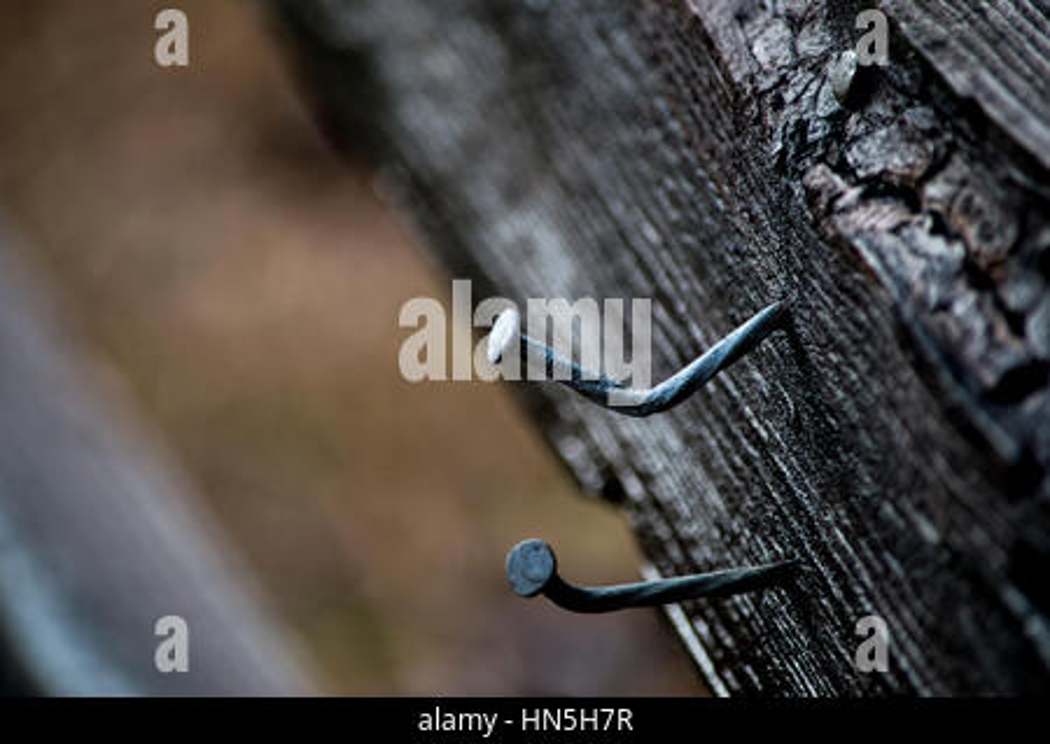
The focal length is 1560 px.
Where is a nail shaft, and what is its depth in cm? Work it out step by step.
Pixel: (668, 385)
Endpoints: (493, 358), (780, 323)
Apparent span = √((780 - 493)² + (358 - 323)²) = 289 px
Actual span ≈ 4.8 cm
Depth = focal length · actual span / apparent span = 1560 · 4.8 / 289 = 25.9 cm
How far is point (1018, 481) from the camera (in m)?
0.221
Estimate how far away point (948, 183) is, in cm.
24.8
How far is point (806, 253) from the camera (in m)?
0.260
